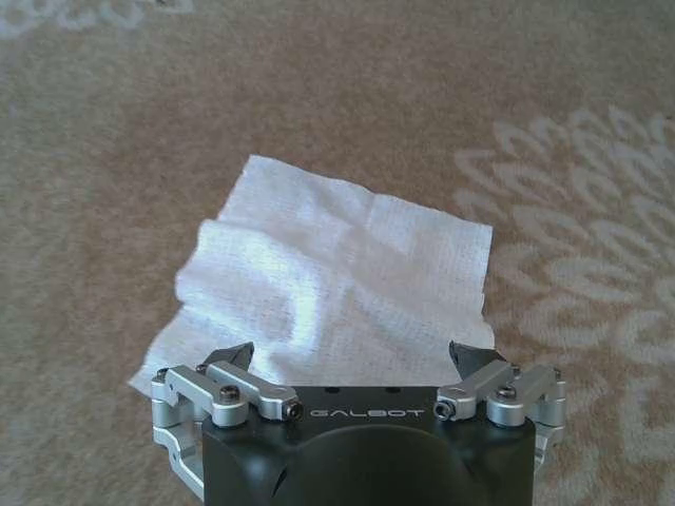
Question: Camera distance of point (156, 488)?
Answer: Depth: 19.6 cm.

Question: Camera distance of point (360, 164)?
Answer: Depth: 30.5 cm.

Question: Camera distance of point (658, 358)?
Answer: Depth: 24.5 cm.

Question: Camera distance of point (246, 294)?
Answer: Depth: 23.6 cm.

